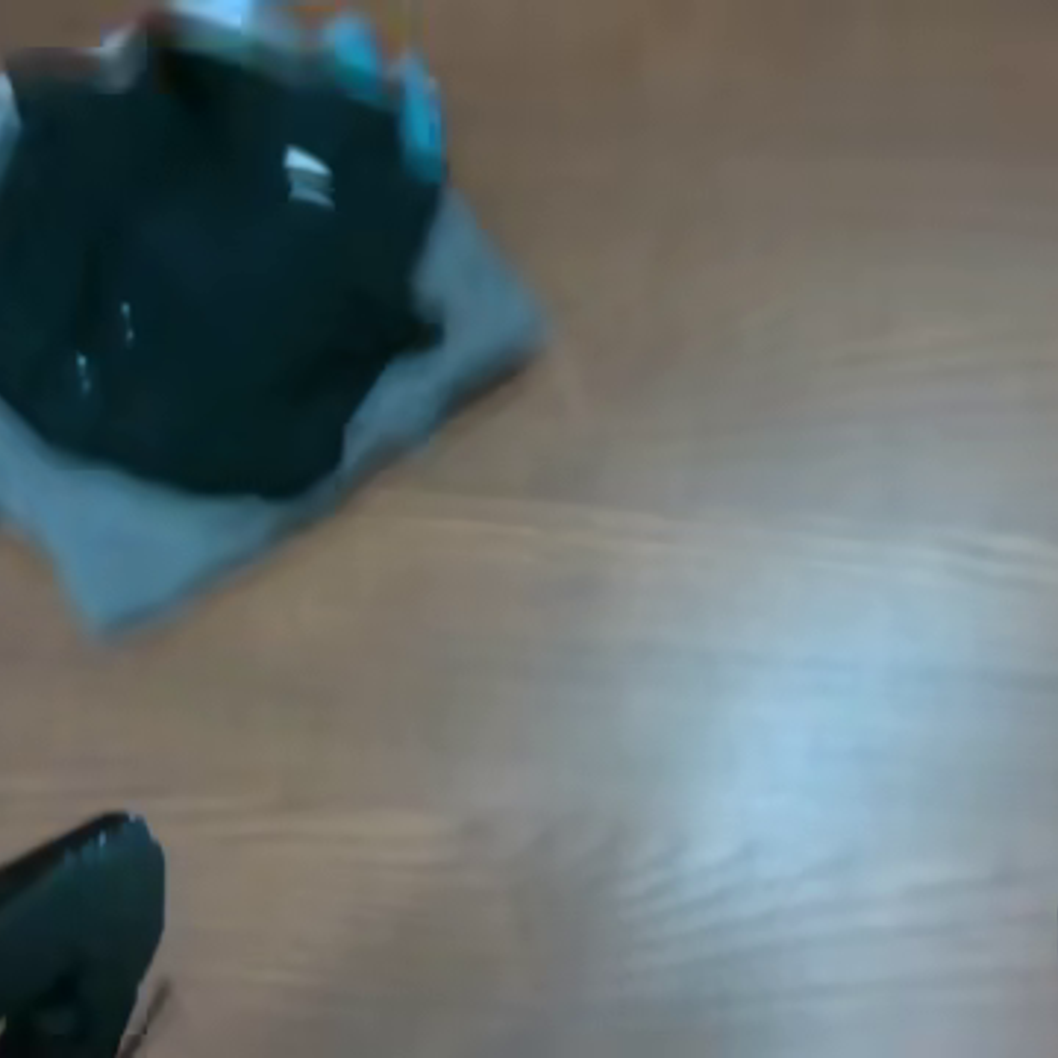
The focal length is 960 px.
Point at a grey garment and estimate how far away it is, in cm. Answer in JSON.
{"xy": [136, 539], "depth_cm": 45.4}
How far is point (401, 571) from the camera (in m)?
0.495
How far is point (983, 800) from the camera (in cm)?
45.1
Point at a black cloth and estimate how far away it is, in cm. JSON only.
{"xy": [177, 307], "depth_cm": 42.7}
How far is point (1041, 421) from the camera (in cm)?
51.2
